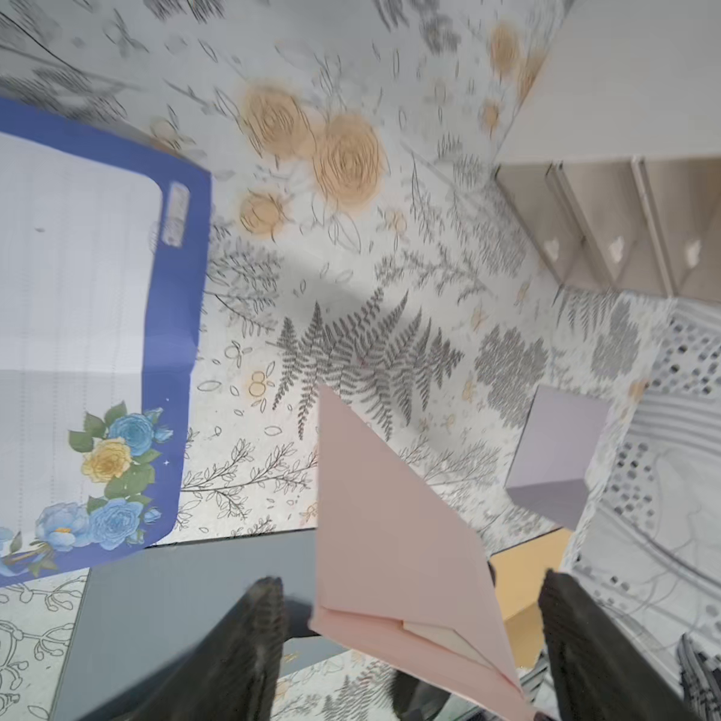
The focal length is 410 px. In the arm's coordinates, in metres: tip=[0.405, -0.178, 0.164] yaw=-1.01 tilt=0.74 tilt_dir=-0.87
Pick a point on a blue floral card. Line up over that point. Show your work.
Blue floral card: at (17, 234)
Spot straight below the gripper: (198, 383)
Error right in the image ~ -0.048 m
Error up in the image ~ 0.070 m
Image right, in the arm's axes = (cos(yaw), sin(yaw)) = (cos(-1.01), sin(-1.01)) = (0.532, -0.847)
Image up, in the arm's axes = (-sin(yaw), cos(yaw)) = (0.847, 0.532)
Move = error right * image right + error up * image up = -0.048 * (0.532, -0.847) + 0.070 * (0.847, 0.532) = (0.034, 0.078) m
New position = tip + move = (0.405, -0.178) + (0.034, 0.078) = (0.439, -0.100) m
Length of the move = sqrt(0.034**2 + 0.078**2) = 0.085 m
Lined up before moving (within 0.02 m)? 0.085 >= 0.02, so no
